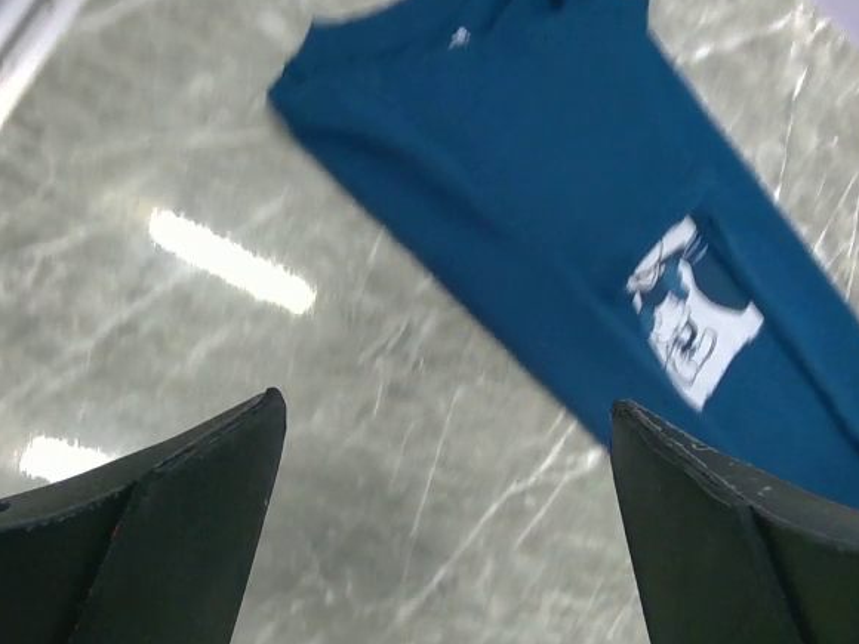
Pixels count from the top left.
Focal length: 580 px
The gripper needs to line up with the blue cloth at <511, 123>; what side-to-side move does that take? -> It comes to 3.0 cm right.
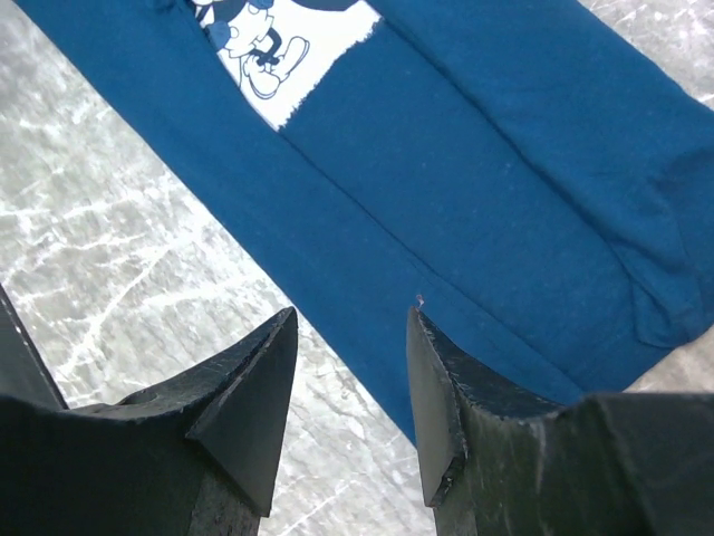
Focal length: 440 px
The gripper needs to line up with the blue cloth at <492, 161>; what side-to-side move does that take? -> It comes to 8.1 cm right.
